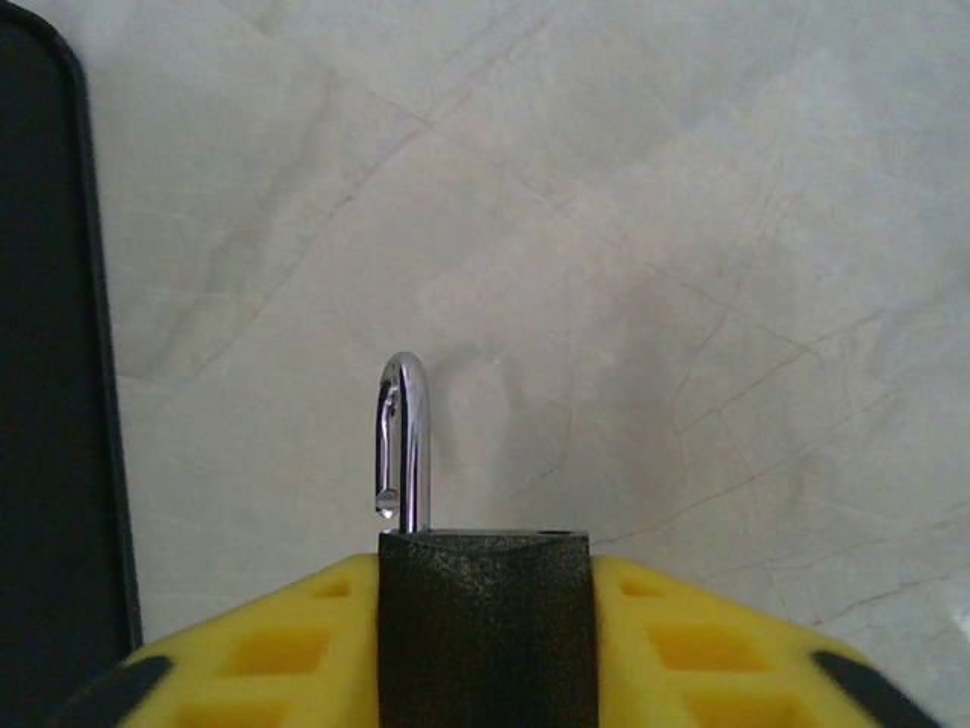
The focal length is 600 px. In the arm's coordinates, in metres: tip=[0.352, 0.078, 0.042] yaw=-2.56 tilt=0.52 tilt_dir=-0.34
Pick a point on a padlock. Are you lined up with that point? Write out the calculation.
Padlock: at (485, 615)
Spot straight below the gripper: (487, 590)
Offset right in the image ≈ 0.004 m
Offset up in the image ≈ 0.002 m
Image right, in the arm's axes = (cos(yaw), sin(yaw)) = (cos(-2.56), sin(-2.56)) = (-0.836, -0.549)
Image up, in the arm's axes = (-sin(yaw), cos(yaw)) = (0.549, -0.836)
Move = offset right * image right + offset up * image up = 0.004 * (-0.836, -0.549) + 0.002 * (0.549, -0.836) = (-0.002, -0.004) m
New position = tip + move = (0.352, 0.078) + (-0.002, -0.004) = (0.350, 0.074) m
Length of the move = sqrt((-0.002)^2 + (-0.004)^2) = 0.004 m
Lined up (within 0.02 m)? 0.004 < 0.02, so yes
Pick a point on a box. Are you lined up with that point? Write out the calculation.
Box: at (53, 379)
Spot straight below the gripper: (487, 590)
Offset right in the image ≈ -0.131 m
Offset up in the image ≈ 0.029 m
Image right, in the arm's axes = (cos(yaw), sin(yaw)) = (cos(-2.56), sin(-2.56)) = (-0.836, -0.549)
Image up, in the arm's axes = (-sin(yaw), cos(yaw)) = (0.549, -0.836)
Move = offset right * image right + offset up * image up = -0.131 * (-0.836, -0.549) + 0.029 * (0.549, -0.836) = (0.125, 0.048) m
New position = tip + move = (0.352, 0.078) + (0.125, 0.048) = (0.477, 0.126) m
Length of the move = sqrt(0.125^2 + 0.048^2) = 0.134 m
Lined up (within 0.02 m)? 0.134 >= 0.02, so no
